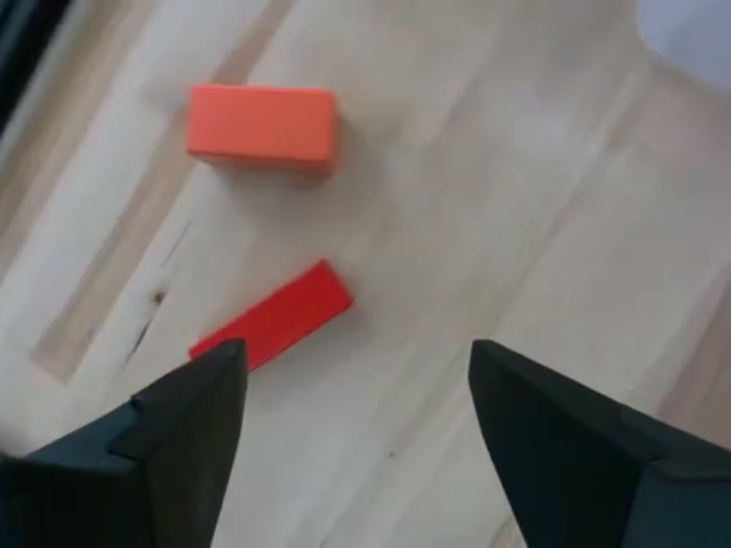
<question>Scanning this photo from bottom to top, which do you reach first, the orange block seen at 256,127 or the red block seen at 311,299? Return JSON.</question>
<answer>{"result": "the red block"}</answer>
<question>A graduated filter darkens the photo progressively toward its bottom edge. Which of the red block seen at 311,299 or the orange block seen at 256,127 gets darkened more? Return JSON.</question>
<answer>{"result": "the red block"}</answer>
